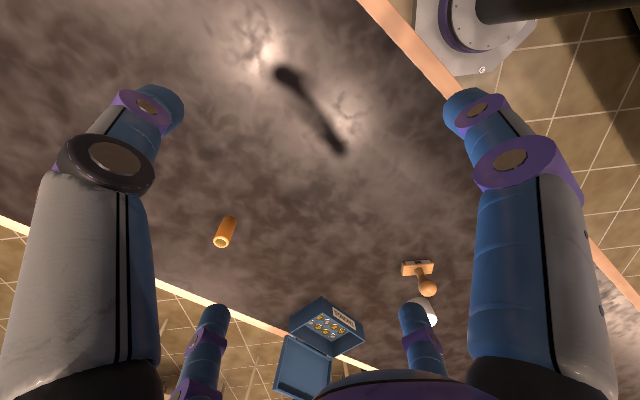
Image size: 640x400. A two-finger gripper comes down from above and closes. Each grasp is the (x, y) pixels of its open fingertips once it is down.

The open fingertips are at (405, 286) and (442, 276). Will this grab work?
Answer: Yes

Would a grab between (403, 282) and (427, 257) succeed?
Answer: No

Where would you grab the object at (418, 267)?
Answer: [[412, 291], [436, 267]]

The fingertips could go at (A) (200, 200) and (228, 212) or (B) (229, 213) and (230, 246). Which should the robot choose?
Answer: B

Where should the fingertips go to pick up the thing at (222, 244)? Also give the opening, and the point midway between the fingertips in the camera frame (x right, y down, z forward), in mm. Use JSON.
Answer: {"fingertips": [[212, 225], [239, 235]], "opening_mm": 45, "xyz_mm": [-157, 51, 427]}

